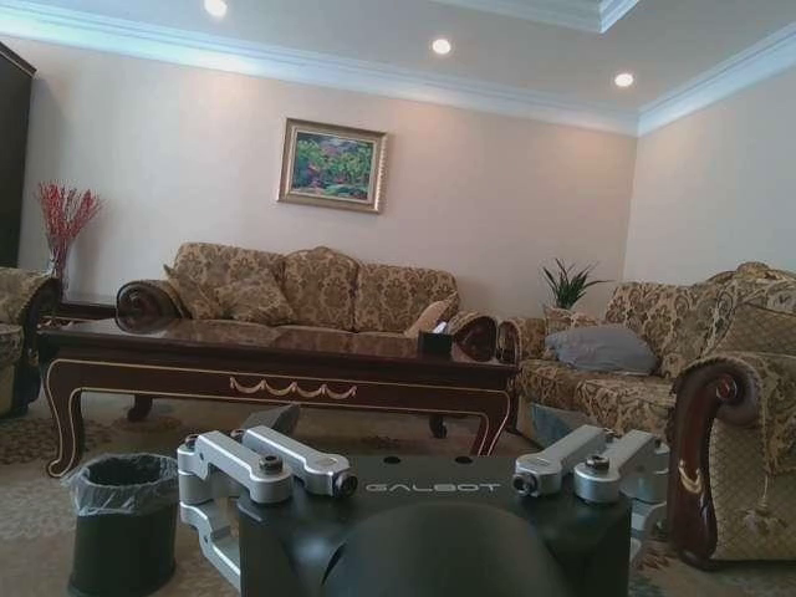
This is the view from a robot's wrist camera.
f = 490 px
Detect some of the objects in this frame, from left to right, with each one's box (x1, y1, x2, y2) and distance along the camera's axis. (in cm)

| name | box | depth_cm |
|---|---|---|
| red decorative branch | [39, 183, 102, 276] | 339.7 |
| black trash can | [66, 454, 179, 597] | 106.4 |
| brown floral sofa | [117, 243, 496, 358] | 351.9 |
| gold patterned cushion | [164, 265, 224, 320] | 298.0 |
| gold patterned cushion | [173, 243, 284, 289] | 339.3 |
| gold patterned cushion | [215, 270, 295, 326] | 323.8 |
| framed painting | [279, 118, 387, 214] | 380.4 |
| gold patterned cushion | [284, 246, 359, 331] | 352.1 |
| gold patterned cushion | [354, 264, 459, 332] | 355.8 |
| gold patterned cushion | [404, 296, 454, 338] | 326.9 |
| black tissue box | [418, 331, 453, 357] | 203.5 |
| brown floral sofa | [499, 262, 796, 567] | 141.2 |
| green potted plant | [542, 259, 607, 310] | 384.8 |
| gold patterned cushion | [544, 306, 599, 336] | 275.0 |
| gray pillow | [545, 325, 657, 374] | 239.2 |
| gold patterned cushion | [606, 282, 719, 378] | 244.6 |
| gold patterned cushion | [714, 303, 796, 354] | 152.8 |

